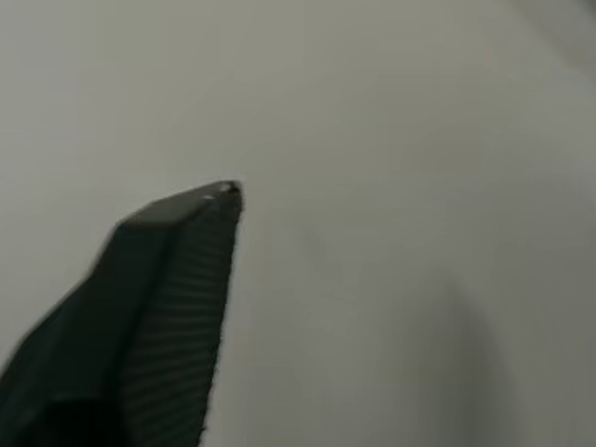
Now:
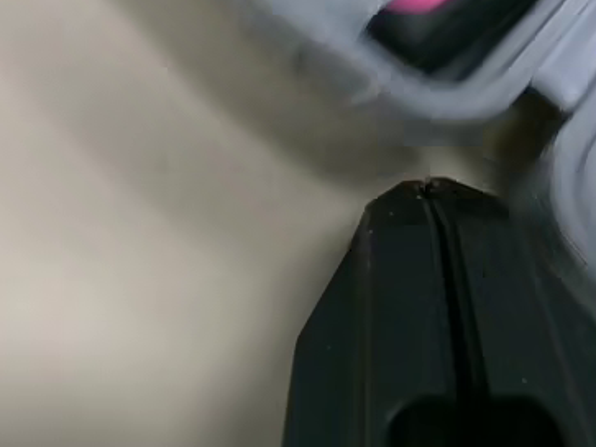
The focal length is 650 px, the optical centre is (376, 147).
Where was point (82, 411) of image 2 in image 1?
[582, 133]
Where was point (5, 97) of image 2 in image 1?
out of view
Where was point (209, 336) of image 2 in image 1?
out of view
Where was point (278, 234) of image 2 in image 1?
out of view
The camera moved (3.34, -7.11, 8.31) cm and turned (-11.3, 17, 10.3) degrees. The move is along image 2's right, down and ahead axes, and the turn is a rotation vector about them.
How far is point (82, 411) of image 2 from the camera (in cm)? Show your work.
Match in image 1: (582, 133)
Lens distortion: small
Without the rotation = (582, 133) rotated by (11.3, -17, -10.3) degrees = (369, -13)
Parallax in y = -13 - 411 = -424 px
Pixels from centre = -13 - 147 = -160 px
Depth = (focal length × move down - pixels from centre × move ahead) / parallax = (650 × (-7.11) - (-160) × 8.31) / (-424) = (-4621.5 - (-1329.6)) / (-424) = -3291.9 / (-424) = 7.8 cm
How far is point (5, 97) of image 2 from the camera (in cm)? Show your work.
Match in image 1: out of view, so can't triangulate
Depth by eye ≈ 8.6 cm
